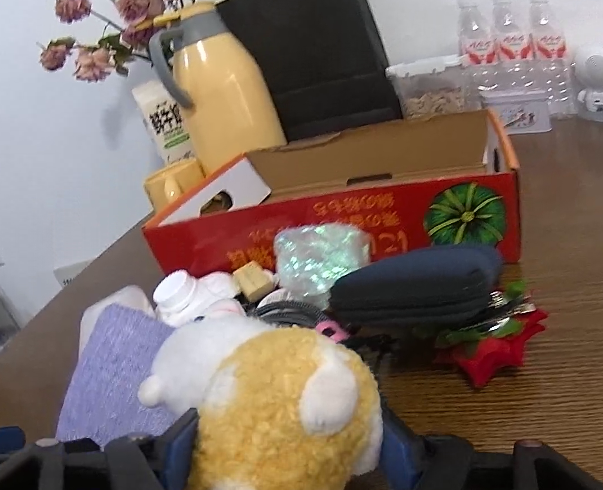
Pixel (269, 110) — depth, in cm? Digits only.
61.8
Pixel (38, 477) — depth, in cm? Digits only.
6.7
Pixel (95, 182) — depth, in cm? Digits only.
105.0
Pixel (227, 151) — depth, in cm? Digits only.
60.4
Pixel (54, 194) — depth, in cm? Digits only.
112.3
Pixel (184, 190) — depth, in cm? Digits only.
60.6
